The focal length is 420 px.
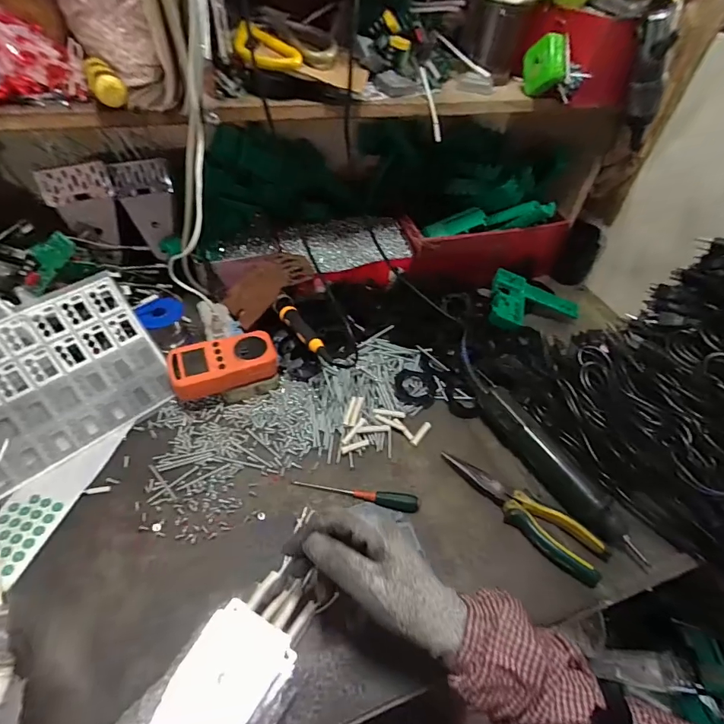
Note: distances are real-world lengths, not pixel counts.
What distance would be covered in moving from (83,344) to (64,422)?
0.094 meters

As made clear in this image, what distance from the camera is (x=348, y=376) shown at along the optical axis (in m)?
0.585

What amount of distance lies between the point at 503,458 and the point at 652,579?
189mm

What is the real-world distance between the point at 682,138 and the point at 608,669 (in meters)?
0.952

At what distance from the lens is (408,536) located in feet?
1.510

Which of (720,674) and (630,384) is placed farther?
(720,674)

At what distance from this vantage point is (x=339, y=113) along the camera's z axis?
49.1 cm

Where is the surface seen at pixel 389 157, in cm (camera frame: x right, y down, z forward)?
(5.1, -37.2, 76.9)

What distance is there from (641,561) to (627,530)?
3.2 cm

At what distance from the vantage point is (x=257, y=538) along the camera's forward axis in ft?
1.477

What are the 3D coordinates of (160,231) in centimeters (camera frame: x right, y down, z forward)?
(-28.9, -18.8, 60.7)

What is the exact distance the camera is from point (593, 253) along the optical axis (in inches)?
30.54

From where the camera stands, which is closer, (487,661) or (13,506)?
(487,661)

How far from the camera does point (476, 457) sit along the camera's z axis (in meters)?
0.521

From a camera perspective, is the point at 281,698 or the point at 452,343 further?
the point at 452,343

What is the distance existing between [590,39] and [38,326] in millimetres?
744

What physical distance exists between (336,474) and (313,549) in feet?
0.606

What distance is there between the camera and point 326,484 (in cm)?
49.5

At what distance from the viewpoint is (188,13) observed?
37.3cm

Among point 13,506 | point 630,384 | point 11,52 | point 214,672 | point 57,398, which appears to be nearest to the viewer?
point 214,672

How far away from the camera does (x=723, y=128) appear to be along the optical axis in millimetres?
543

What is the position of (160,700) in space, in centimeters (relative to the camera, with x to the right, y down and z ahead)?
(-14.6, 24.5, 30.6)

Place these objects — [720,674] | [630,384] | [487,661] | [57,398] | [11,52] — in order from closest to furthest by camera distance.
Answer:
[487,661]
[11,52]
[57,398]
[630,384]
[720,674]
